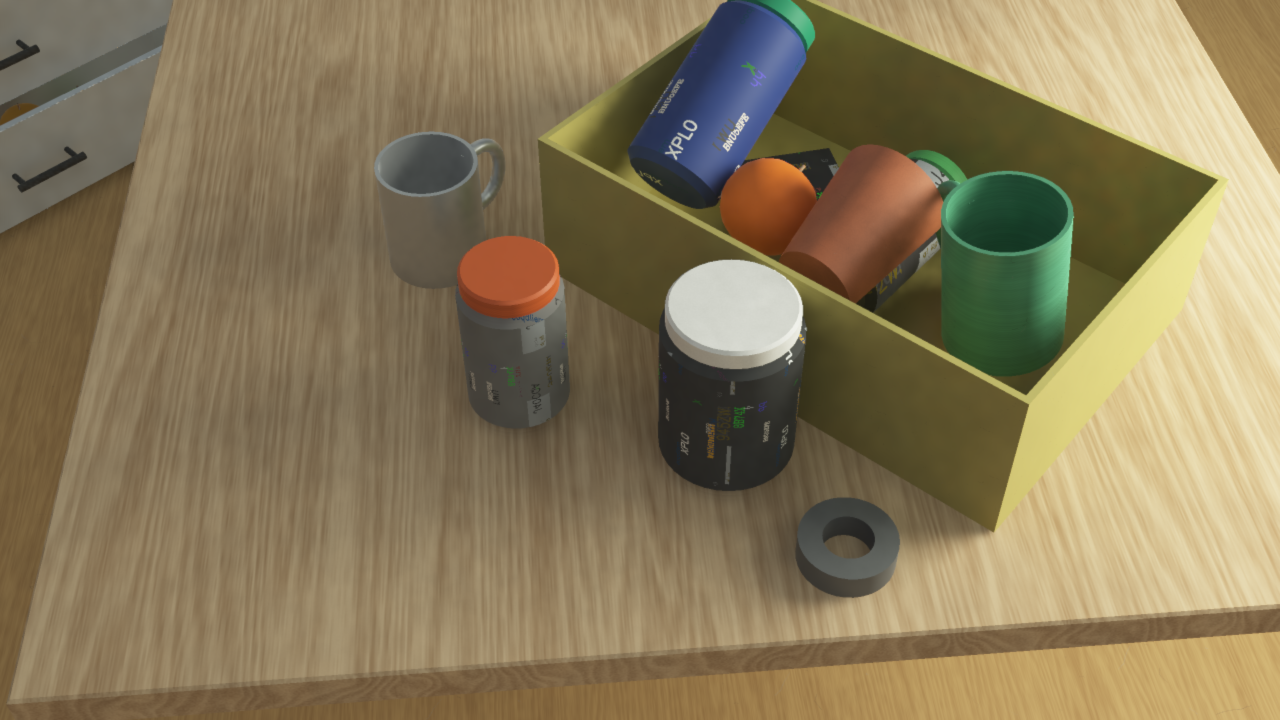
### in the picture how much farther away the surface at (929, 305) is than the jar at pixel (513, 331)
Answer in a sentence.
The depth offset of the surface at (929, 305) relative to the jar at pixel (513, 331) is 14.9 cm.

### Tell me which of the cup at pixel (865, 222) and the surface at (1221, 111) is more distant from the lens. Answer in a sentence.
As for the cup at pixel (865, 222) and the surface at (1221, 111), the farther away is the surface at (1221, 111).

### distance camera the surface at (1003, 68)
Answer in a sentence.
The distance from the camera to the surface at (1003, 68) is 127.3 cm.

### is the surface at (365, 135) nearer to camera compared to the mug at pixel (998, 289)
no

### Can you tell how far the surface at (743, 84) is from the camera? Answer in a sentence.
In this image, the depth of the surface at (743, 84) is roughly 102.5 cm.

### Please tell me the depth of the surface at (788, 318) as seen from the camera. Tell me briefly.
The depth of the surface at (788, 318) is 88.3 cm.

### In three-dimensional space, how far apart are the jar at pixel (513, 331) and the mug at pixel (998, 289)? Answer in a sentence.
The mug at pixel (998, 289) lies at a distance from the jar at pixel (513, 331) of about 29.7 cm.

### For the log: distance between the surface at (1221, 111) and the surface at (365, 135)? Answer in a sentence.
The surface at (365, 135) lies at a distance from the surface at (1221, 111) of about 70.4 cm.

